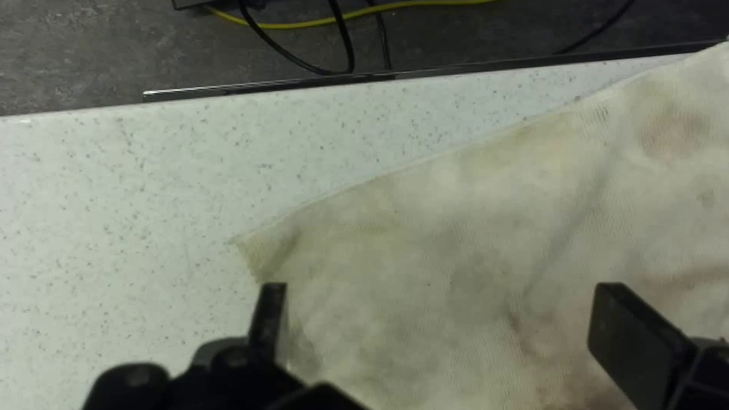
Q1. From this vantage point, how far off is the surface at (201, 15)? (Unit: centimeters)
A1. Roughly 113.4 cm from the viewpoint.

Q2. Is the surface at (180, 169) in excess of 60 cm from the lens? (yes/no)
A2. No

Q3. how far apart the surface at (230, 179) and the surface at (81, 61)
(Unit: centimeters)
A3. Estimated: 100.7 cm.

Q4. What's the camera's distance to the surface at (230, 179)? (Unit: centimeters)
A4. Estimated at 30.5 cm.

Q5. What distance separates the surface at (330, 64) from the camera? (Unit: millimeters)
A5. The depth is 1172 mm.

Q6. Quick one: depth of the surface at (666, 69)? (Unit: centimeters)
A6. 31.7 cm from the camera.

